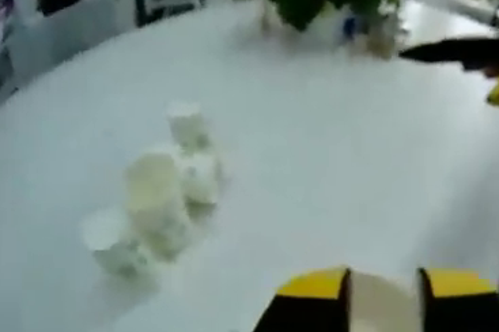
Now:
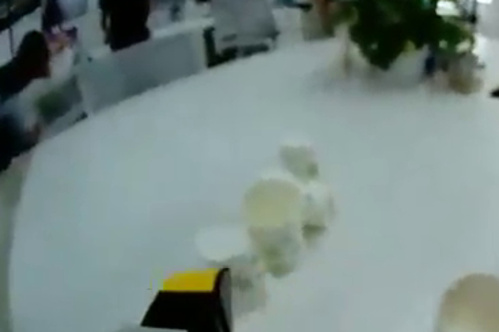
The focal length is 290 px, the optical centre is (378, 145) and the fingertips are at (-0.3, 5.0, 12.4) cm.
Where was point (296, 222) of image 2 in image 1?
[178, 201]
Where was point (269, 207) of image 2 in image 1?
[149, 186]
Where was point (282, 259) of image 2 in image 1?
[168, 241]
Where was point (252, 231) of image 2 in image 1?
[131, 214]
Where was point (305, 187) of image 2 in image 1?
[187, 161]
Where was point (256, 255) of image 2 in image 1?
[136, 239]
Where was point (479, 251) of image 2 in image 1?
[382, 232]
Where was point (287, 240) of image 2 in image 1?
[169, 220]
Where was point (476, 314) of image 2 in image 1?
[360, 320]
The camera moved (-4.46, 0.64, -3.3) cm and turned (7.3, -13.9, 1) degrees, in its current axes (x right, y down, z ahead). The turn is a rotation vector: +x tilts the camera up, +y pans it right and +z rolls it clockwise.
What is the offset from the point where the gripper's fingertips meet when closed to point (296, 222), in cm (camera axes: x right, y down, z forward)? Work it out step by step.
In image 1: (178, 201)
Lens distortion: too large to triangulate
Depth ≈ 28.0 cm
Right of the camera ≈ -8.3 cm
Down from the camera ≈ 7.8 cm
Offset = (right, down, depth) − fingertips = (-8.3, 7.8, 28.0) − (-0.3, 5.0, 12.4) = (-8.0, 2.8, 15.6) cm
Would closing now pinch that exact spot? no
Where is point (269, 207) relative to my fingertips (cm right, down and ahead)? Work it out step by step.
In image 1: (149, 186)
Lens distortion: too large to triangulate
Depth ≈ 27.0 cm
Right of the camera ≈ -10.8 cm
Down from the camera ≈ 6.1 cm
Offset = (right, down, depth) − fingertips = (-10.8, 6.1, 27.0) − (-0.3, 5.0, 12.4) = (-10.5, 1.1, 14.6) cm
Would closing now pinch that exact spot? no
